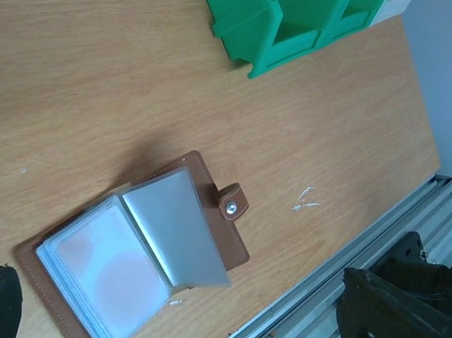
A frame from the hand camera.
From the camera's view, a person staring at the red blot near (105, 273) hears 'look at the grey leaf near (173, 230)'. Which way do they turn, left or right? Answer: right
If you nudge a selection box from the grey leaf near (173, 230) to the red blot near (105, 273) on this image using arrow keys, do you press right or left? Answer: left
